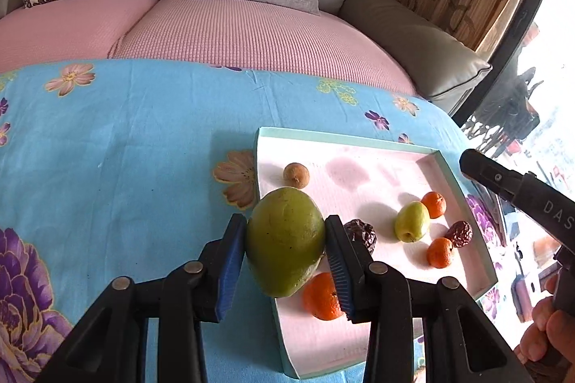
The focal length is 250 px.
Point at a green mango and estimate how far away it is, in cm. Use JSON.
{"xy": [286, 228], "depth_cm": 9.7}
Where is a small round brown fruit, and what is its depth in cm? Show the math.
Location: (294, 173)
Edge pixels: (283, 175), (309, 175)
Size in pixels = 309 - 283 = 26 px
Physical size ≈ 2.5 cm
Depth = focal length * physical size / size in pixels = 250 * 2.5 / 26 = 24.0 cm
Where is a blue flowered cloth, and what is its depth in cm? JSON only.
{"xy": [92, 173], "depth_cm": 18.6}
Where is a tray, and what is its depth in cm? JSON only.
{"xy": [364, 179], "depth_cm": 28.2}
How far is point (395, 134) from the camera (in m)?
0.374
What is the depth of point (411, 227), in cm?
21.4
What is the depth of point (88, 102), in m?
0.233
